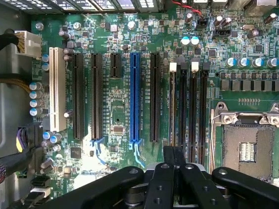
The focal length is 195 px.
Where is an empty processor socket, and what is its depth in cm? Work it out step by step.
Position in the image: (248, 142)
Edges: (223, 150), (273, 152)
Size in the image = √((273 - 223)² + (152 - 150)²) = 50 px
Physical size ≈ 5.1 cm
Distance from the camera = focal length × physical size / size in the image = 195 × 5.1 / 50 = 19.9 cm
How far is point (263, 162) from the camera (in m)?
0.198
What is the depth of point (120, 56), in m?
0.203
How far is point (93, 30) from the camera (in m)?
0.205
